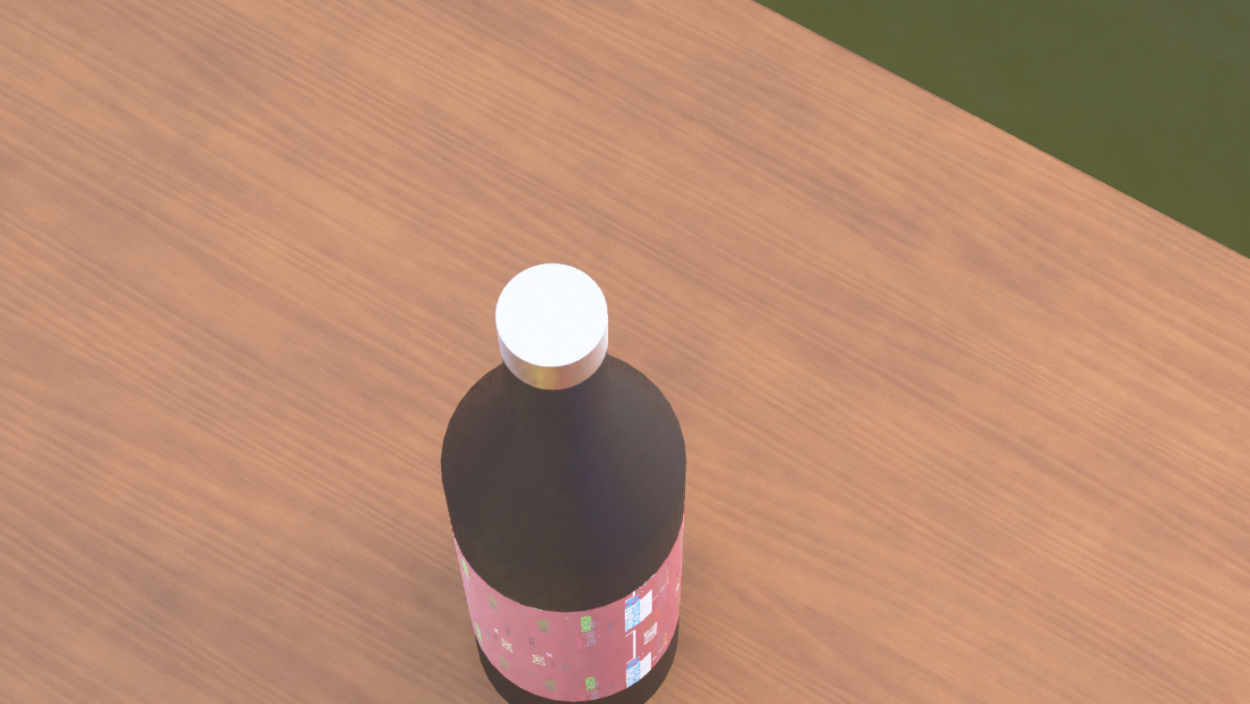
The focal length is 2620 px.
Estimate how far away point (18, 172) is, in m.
1.056
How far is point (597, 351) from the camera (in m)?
0.706
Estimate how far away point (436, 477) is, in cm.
100.6
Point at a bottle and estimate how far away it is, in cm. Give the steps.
Pixel: (567, 504)
Edge pixels: (443, 483), (685, 483)
Apparent size = 685 - 443 = 242 px
Real size ~ 7.4 cm
Depth = focal length * real size / apparent size = 2620 * 7.4 / 242 = 80.1 cm
